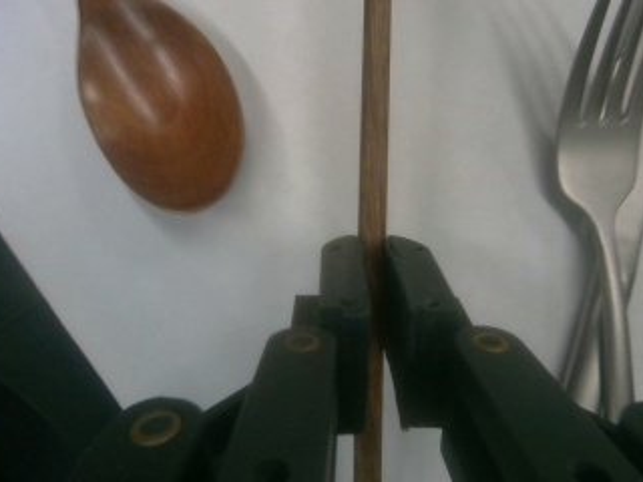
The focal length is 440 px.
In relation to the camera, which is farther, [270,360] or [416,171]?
[416,171]

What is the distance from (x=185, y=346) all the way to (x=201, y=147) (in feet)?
0.202

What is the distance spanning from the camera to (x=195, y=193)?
116 mm

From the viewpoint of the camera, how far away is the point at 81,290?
13.7 centimetres

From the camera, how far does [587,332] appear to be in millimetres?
125

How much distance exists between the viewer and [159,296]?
5.35 inches

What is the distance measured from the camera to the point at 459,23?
130mm

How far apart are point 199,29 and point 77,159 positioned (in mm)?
55

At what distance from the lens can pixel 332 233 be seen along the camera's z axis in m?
0.133

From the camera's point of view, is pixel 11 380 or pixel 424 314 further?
pixel 11 380

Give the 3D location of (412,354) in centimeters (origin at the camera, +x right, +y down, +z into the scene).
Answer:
(1.5, 1.9, 7.2)

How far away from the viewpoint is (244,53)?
0.438 ft

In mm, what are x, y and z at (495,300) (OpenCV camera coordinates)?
(53, 18, 131)

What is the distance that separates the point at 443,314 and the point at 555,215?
0.081 metres

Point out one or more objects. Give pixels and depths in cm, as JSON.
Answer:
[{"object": "wooden spoon", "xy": [157, 99], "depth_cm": 11.4}, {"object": "brown chopstick", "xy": [374, 121], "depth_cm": 8.6}, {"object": "fork", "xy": [611, 151], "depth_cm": 12.0}]

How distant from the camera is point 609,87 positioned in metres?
0.117

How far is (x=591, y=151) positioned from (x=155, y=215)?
0.424 feet

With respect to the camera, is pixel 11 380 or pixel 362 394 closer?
pixel 362 394
